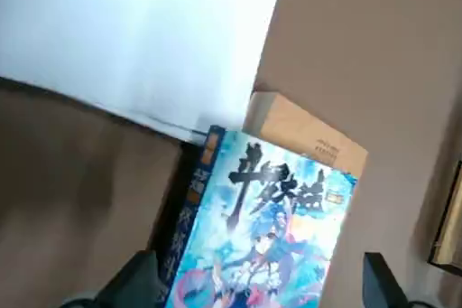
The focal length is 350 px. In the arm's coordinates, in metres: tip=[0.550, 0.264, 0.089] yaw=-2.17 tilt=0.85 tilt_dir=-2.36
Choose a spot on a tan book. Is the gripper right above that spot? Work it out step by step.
Tan book: pixel (275, 120)
Spot straight below the gripper: (190, 217)
Error right in the picture ≈ 0.082 m
Error up in the picture ≈ 0.040 m
Picture right, in the arm's axes = (cos(yaw), sin(yaw)) = (cos(-2.17), sin(-2.17)) = (-0.564, -0.826)
Picture up, in the arm's axes = (-sin(yaw), cos(yaw)) = (0.826, -0.564)
Move = error right * picture right + error up * picture up = 0.082 * (-0.564, -0.826) + 0.040 * (0.826, -0.564) = (-0.013, -0.090) m
Goal = tip + move = (0.550, 0.264) + (-0.013, -0.090) = (0.537, 0.174) m
Distance to move = sqrt((-0.013)^2 + (-0.090)^2) = 0.091 m
Lined up (within 0.02 m)? 0.091 >= 0.02, so no
